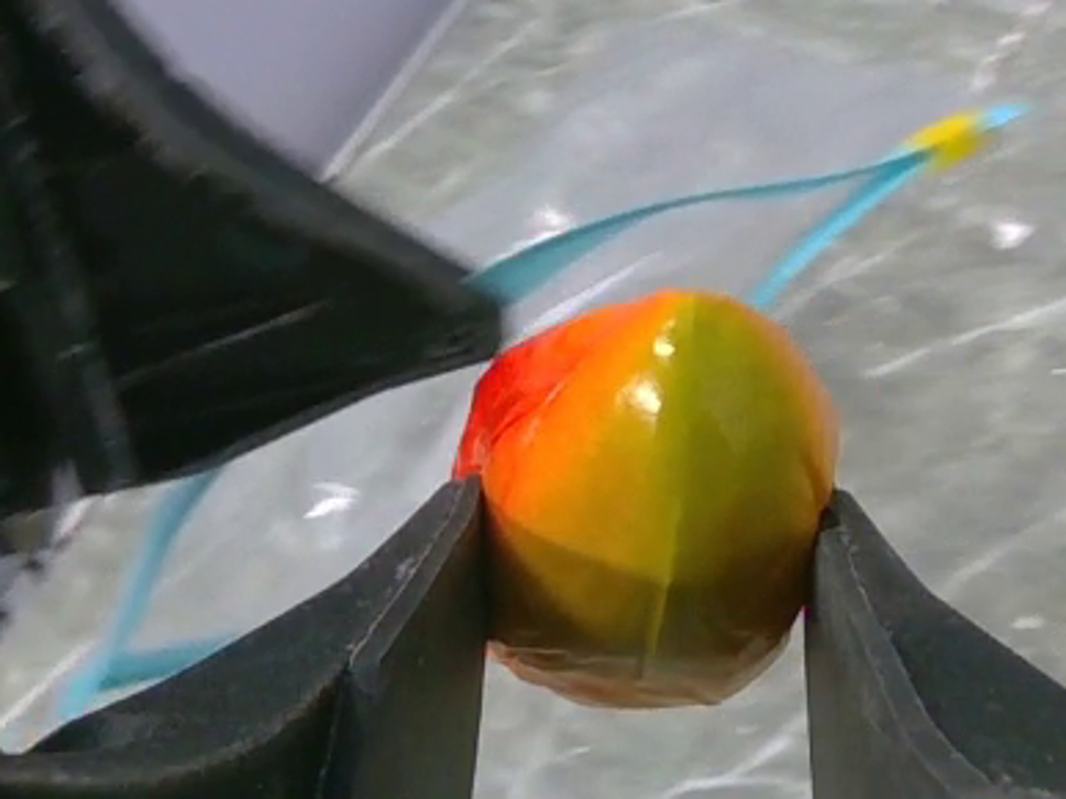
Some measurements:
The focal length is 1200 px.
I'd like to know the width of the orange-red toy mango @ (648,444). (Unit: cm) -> 3.7
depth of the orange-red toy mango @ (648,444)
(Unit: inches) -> 4.6
